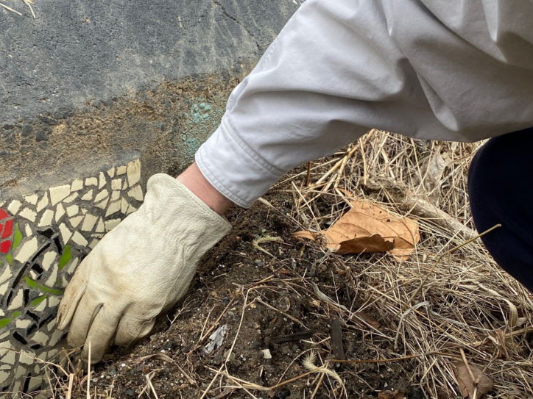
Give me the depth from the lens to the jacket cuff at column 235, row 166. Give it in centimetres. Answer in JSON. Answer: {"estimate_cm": 95.7}
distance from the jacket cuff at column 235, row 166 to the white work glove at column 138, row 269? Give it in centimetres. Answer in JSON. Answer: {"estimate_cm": 17.5}
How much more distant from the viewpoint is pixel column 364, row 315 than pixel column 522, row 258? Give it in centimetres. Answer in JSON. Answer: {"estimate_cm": 17.3}
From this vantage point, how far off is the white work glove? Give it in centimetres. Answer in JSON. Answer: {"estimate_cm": 103.7}
